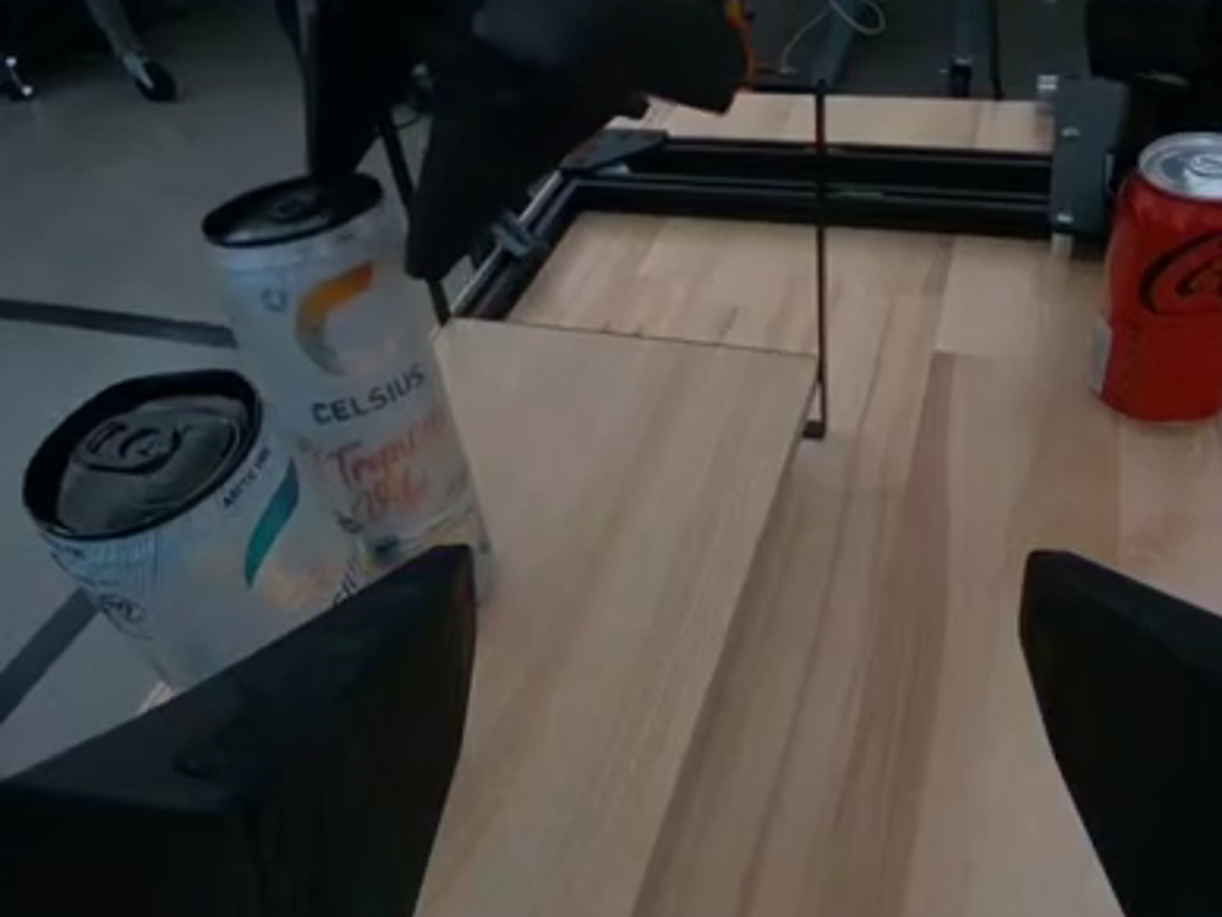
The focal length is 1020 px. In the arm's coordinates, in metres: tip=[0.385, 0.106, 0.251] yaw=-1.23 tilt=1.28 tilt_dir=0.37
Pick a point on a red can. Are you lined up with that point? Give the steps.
Red can: pixel (1198, 225)
Spot straight below the gripper: below the picture
Offset right in the picture ~ 0.184 m
Offset up in the picture ~ 0.300 m
Picture right, in the arm's axes = (cos(yaw), sin(yaw)) = (cos(-1.23), sin(-1.23)) = (0.334, -0.942)
Picture up, in the arm's axes = (-sin(yaw), cos(yaw)) = (0.942, 0.334)
Move = offset right * picture right + offset up * picture up = 0.184 * (0.334, -0.942) + 0.300 * (0.942, 0.334) = (0.344, -0.073) m
New position = tip + move = (0.385, 0.106) + (0.344, -0.073) = (0.729, 0.033) m
Distance to move = sqrt(0.344**2 + (-0.073)**2) = 0.352 m
Lined up (within 0.02 m)? 0.352 >= 0.02, so no
